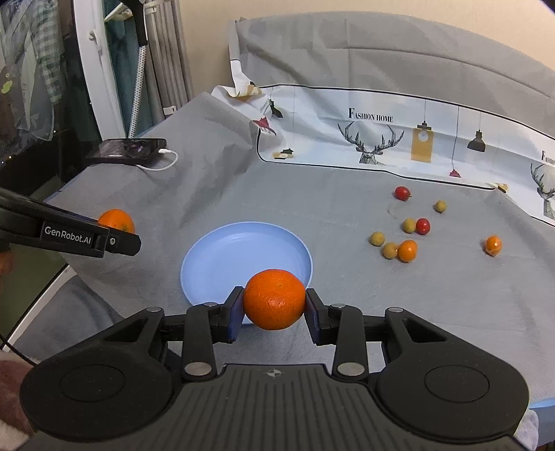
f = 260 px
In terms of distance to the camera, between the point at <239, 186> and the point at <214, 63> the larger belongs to the point at <214, 63>.
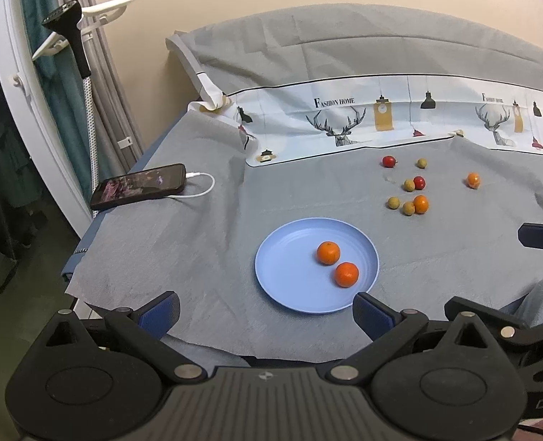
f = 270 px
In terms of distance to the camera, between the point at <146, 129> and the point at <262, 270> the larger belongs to the point at <146, 129>.
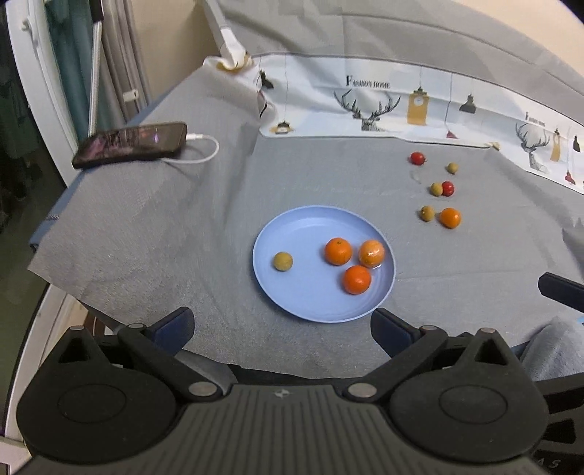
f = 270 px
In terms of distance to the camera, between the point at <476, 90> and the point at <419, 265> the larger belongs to the point at <476, 90>.
